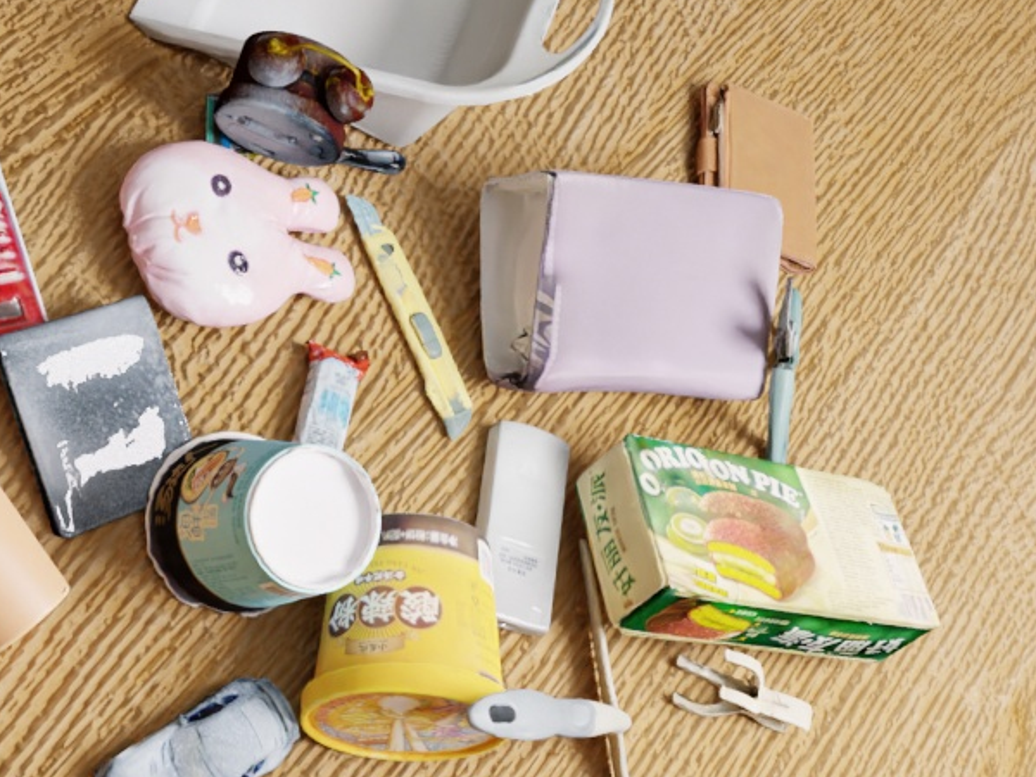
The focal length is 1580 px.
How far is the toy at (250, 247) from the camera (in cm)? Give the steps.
Edge pixels: (121, 219), (340, 219)
True size across the line of sight ~ 13.5 cm
Apparent size = 340 - 121 = 219 px
Distance from the camera = focal length * true size / apparent size = 1580 * 13.5 / 219 = 97.4 cm
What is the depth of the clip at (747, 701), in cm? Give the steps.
Edge pixels: (671, 695), (813, 723)
True size across the line of sight ~ 9.4 cm
Apparent size = sqrt((813 - 671)**2 + (723 - 695)**2) = 145 px
Distance from the camera = focal length * true size / apparent size = 1580 * 9.4 / 145 = 102.4 cm
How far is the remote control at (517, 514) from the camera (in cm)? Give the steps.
Edge pixels: (530, 426), (507, 628)
True size across the line of sight ~ 13.1 cm
Apparent size = sqrt((530 - 507)**2 + (628 - 426)**2) = 203 px
Distance from the camera = focal length * true size / apparent size = 1580 * 13.1 / 203 = 102.0 cm
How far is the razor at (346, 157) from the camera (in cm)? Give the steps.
Edge pixels: (204, 110), (403, 171)
True size across the line of sight ~ 13.5 cm
Apparent size = sqrt((403 - 204)**2 + (171 - 110)**2) = 208 px
Distance from the camera = focal length * true size / apparent size = 1580 * 13.5 / 208 = 102.5 cm
